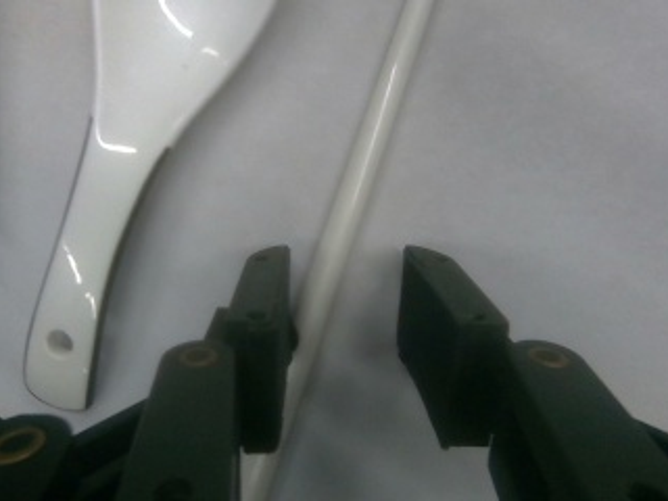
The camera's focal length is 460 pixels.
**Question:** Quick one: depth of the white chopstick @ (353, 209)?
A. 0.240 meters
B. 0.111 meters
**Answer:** B

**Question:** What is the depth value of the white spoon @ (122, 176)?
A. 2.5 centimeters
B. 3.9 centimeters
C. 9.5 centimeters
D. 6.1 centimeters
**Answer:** C

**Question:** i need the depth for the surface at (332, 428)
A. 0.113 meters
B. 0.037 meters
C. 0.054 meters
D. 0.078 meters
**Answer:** A

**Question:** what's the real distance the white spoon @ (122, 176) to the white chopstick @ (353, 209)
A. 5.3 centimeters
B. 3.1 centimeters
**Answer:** A

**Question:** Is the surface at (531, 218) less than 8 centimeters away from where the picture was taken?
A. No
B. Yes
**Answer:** A

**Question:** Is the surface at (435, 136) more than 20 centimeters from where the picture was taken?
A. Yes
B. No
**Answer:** B

